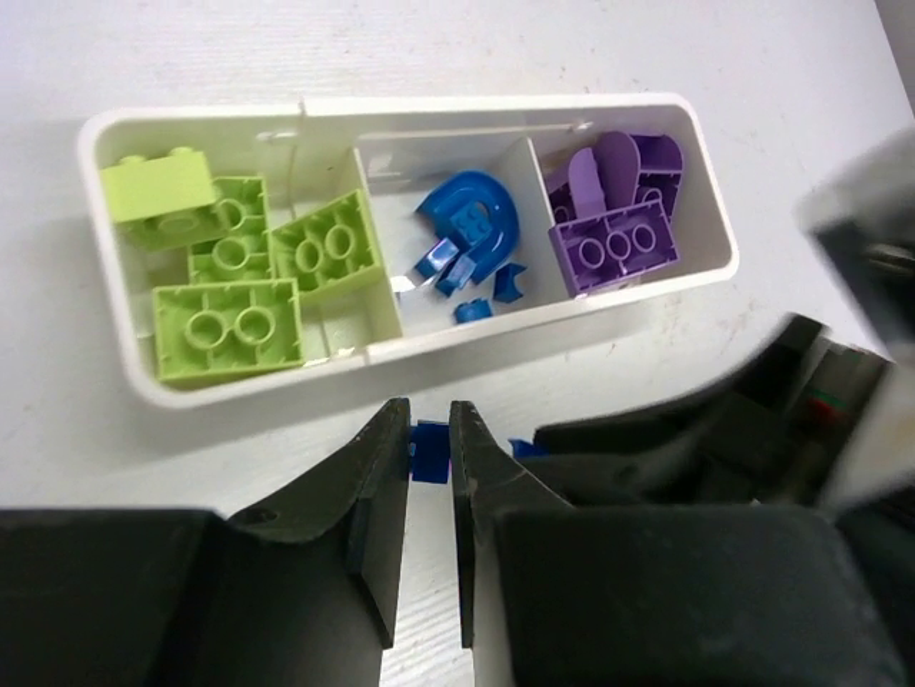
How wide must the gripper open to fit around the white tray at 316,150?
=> I'd put it at 9.8 centimeters.
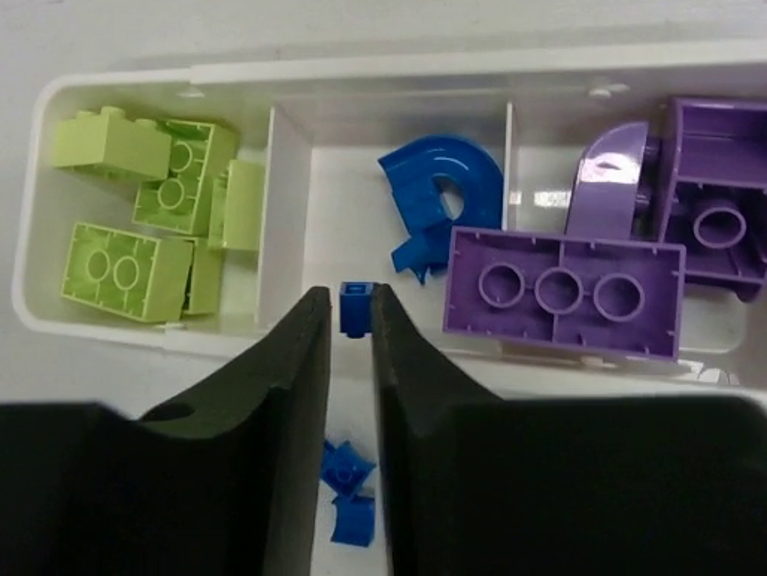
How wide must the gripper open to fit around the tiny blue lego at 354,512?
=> I'd put it at 1.5 centimeters.
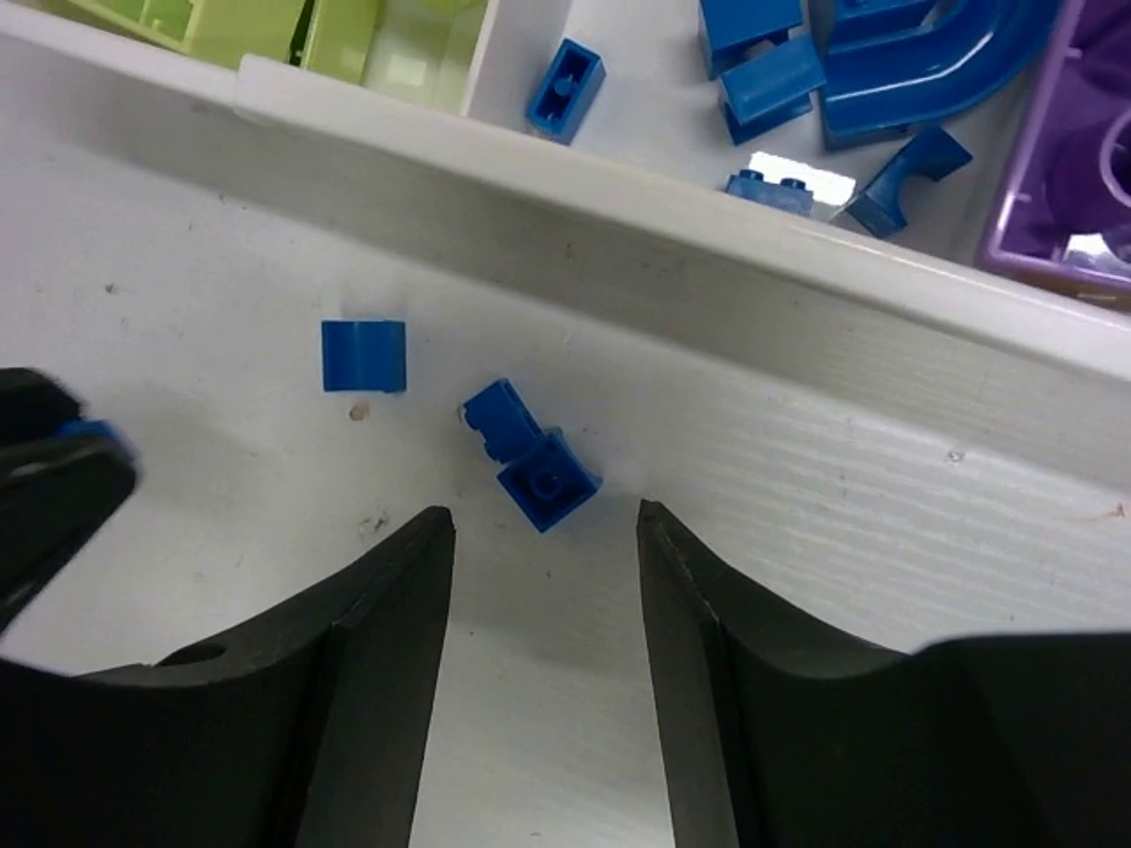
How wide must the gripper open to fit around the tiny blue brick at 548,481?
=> I'd put it at 1.6 centimeters.
